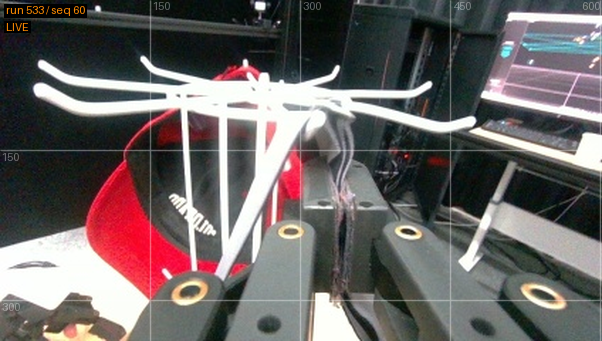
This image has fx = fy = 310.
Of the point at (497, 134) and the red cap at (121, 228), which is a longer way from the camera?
the point at (497, 134)
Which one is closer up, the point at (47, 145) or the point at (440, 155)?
the point at (47, 145)
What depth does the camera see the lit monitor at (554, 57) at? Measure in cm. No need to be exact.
117 cm
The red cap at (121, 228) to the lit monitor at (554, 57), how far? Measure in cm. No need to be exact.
151 cm
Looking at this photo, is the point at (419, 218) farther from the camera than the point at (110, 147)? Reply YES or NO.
YES
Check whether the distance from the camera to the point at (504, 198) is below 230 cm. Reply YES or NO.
YES
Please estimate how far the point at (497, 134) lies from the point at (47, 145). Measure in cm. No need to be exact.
169 cm
